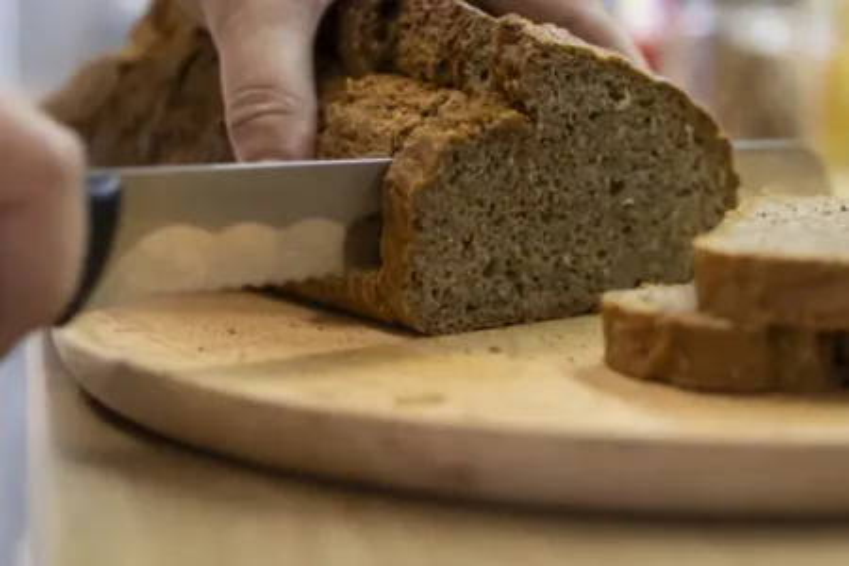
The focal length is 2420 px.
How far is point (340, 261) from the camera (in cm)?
67.9
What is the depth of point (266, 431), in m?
0.598
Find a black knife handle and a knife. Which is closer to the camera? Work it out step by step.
Black knife handle: at (97, 238), depth ≈ 57.4 cm
Knife: at (289, 219), depth ≈ 65.6 cm
Depths: 57.4 < 65.6
Closer to the camera: black knife handle
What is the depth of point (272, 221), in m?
0.653
